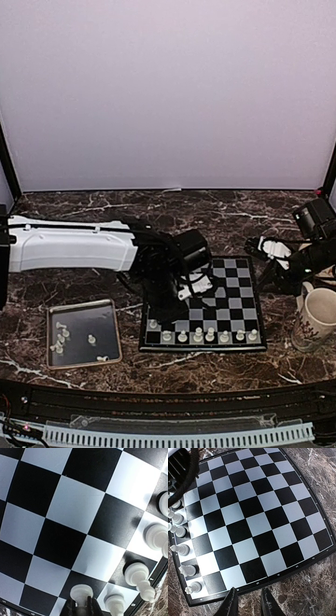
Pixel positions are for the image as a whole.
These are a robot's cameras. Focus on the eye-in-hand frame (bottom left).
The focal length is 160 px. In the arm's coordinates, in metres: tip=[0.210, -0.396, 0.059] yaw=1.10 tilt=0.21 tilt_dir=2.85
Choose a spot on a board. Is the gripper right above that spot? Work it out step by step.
Board: pixel (54, 504)
Spot straight below the gripper: (81, 604)
Error right in the picture ≈ -0.017 m
Error up in the picture ≈ 0.063 m
Picture right, in the arm's axes = (cos(yaw), sin(yaw)) = (cos(1.10), sin(1.10)) = (0.454, 0.891)
Picture up, in the arm's axes = (-sin(yaw), cos(yaw)) = (-0.891, 0.454)
Move = error right × picture right + error up × picture up = -0.017 × (0.454, 0.891) + 0.063 × (-0.891, 0.454) = (-0.064, 0.013) m
Goal = tip + move = (0.210, -0.396) + (-0.064, 0.013) = (0.146, -0.383) m
Length of the move = √((-0.064)² + 0.013²) = 0.065 m
Lined up (within 0.02 m)? 0.065 ≥ 0.02, so no
